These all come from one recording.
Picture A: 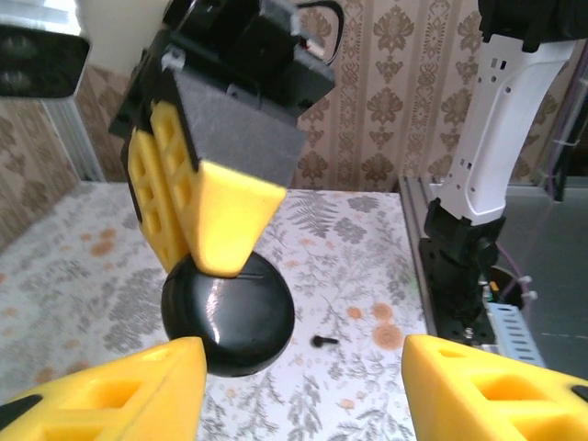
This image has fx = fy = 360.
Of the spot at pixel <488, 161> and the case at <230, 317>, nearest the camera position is the case at <230, 317>.
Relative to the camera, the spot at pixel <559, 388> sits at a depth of 6.2 cm.
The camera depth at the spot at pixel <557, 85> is 63.4 cm.
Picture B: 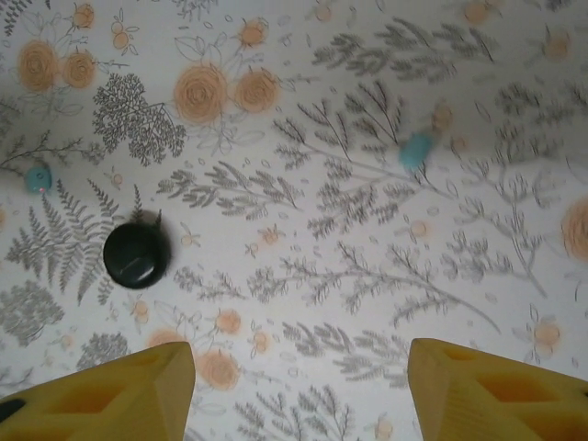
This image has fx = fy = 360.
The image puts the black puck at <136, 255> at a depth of 24.8 cm.
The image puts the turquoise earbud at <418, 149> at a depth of 20.6 cm.
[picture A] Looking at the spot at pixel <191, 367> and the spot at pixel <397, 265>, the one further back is the spot at pixel <397, 265>.
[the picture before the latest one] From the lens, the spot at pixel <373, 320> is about 49.0 cm away.
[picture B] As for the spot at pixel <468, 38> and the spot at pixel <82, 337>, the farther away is the spot at pixel <82, 337>.
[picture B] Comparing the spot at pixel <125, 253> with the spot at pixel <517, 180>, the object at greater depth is the spot at pixel <125, 253>.
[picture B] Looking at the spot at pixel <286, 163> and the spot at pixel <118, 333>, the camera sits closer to the spot at pixel <286, 163>.
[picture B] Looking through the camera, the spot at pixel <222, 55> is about 24.5 cm away.
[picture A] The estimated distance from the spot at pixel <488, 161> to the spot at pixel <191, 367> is 37.4 cm.
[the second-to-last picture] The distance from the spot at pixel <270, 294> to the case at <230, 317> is 1.8 cm.
